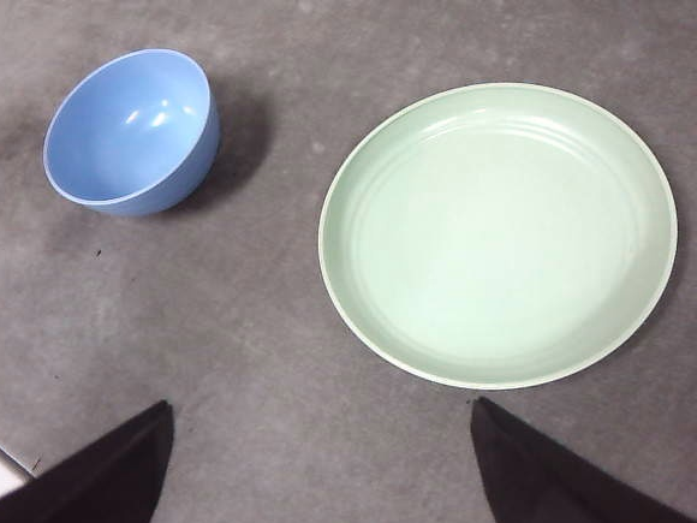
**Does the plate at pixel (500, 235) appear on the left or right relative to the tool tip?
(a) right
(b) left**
(a)

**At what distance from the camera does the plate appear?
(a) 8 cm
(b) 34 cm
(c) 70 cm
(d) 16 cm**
(b)

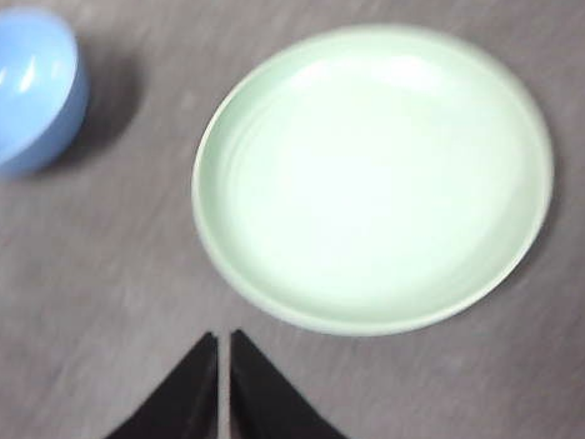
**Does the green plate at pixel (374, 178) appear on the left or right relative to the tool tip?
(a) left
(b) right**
(b)

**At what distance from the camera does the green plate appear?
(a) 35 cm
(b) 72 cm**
(a)

